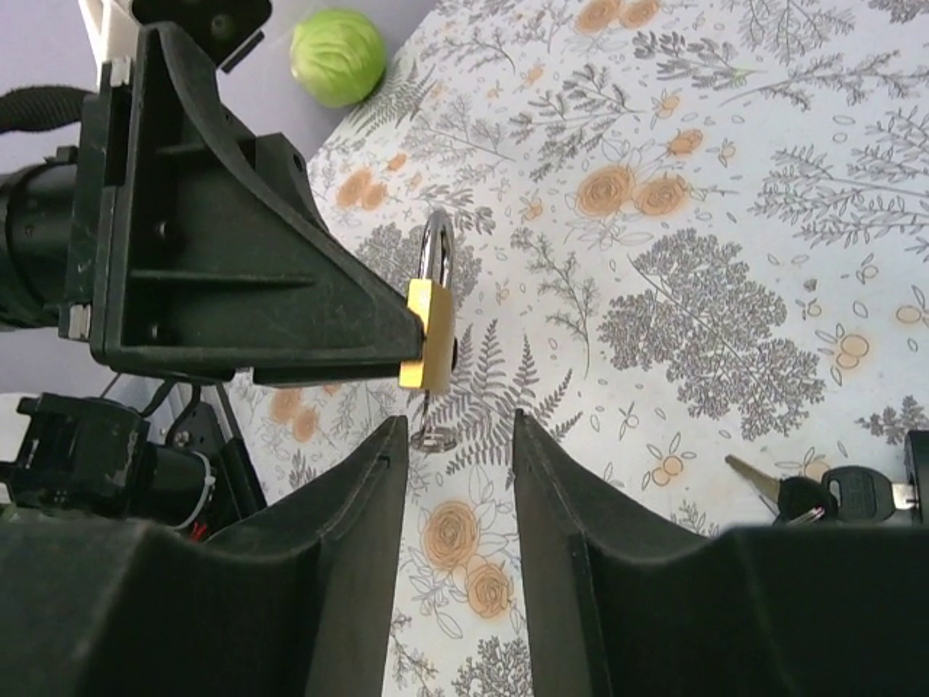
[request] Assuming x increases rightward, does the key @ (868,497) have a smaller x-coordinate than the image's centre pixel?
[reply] no
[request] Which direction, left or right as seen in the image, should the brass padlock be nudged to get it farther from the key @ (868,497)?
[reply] left
